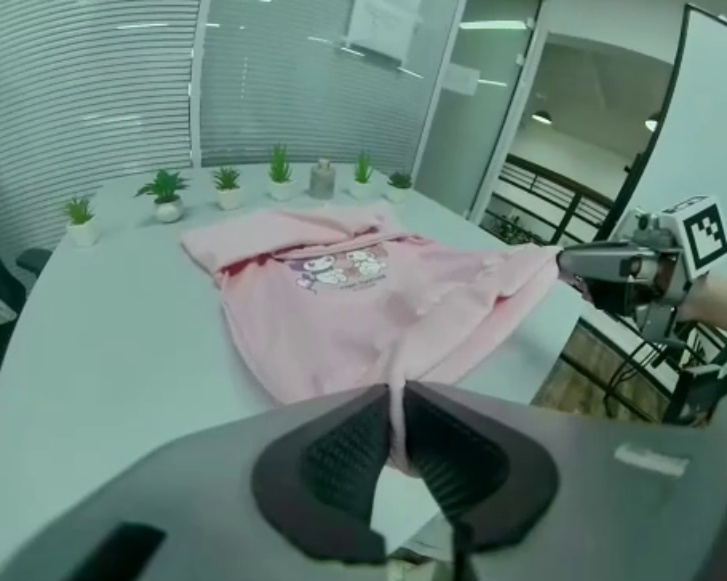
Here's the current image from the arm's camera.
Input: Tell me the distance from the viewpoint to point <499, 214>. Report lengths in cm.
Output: 203cm
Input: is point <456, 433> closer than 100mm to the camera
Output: yes
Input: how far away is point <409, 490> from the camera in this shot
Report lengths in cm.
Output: 17cm
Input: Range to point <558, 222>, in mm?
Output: 1670mm
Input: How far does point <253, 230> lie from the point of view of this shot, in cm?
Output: 38cm
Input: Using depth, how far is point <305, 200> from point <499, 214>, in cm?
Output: 211cm
